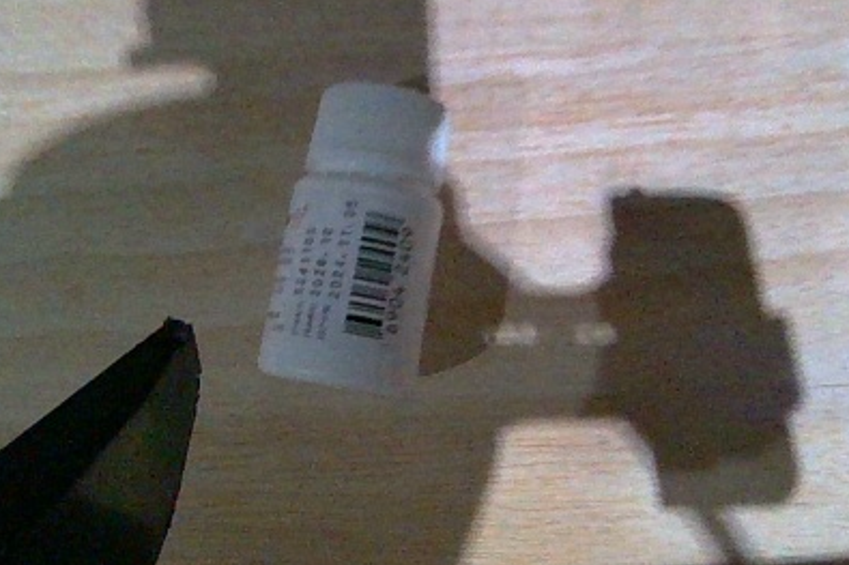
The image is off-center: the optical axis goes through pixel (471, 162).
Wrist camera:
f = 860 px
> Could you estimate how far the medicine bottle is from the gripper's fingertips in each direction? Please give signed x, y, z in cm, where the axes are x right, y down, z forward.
(-2.9, -0.9, 5.3)
